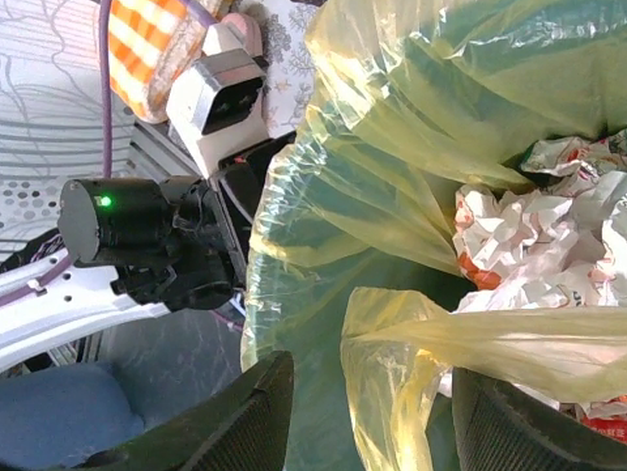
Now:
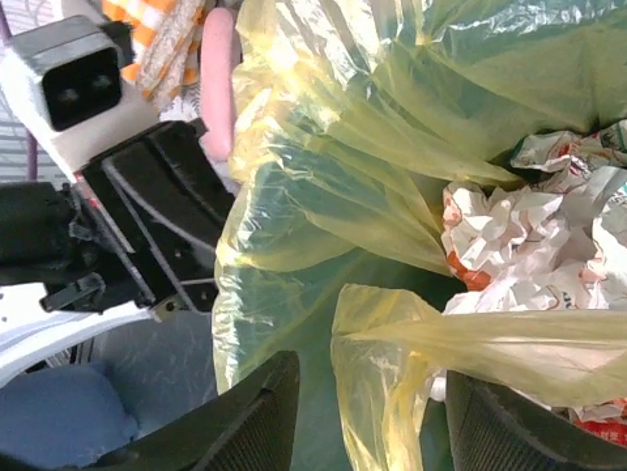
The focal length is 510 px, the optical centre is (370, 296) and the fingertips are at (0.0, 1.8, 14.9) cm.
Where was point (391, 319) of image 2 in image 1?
[398, 319]
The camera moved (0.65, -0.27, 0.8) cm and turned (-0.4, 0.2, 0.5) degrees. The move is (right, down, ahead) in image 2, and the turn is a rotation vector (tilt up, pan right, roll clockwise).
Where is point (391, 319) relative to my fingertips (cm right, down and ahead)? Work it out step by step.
Same point in image 1: (398, 319)
Lens distortion: small
With the camera's turn undone = (398, 319) rotated by (0.4, -0.2, -0.5) degrees = (396, 315)
Shift in x = 396 - 391 = 5 px, too small to triangulate
Depth by eye ≈ 14.5 cm
Right of the camera = (x - centre x) · depth / focal length = (391 - 370) · 14.5 / 510 = 0.6 cm
Down from the camera = (y - centre y) · depth / focal length = (319 - 296) · 14.5 / 510 = 0.7 cm
From the fingertips = (right, down, depth) - fingertips = (0.6, 0.7, 14.5) - (0.0, 1.8, 14.9) = (0.6, -1.1, -0.4) cm
Between the fingers? maybe
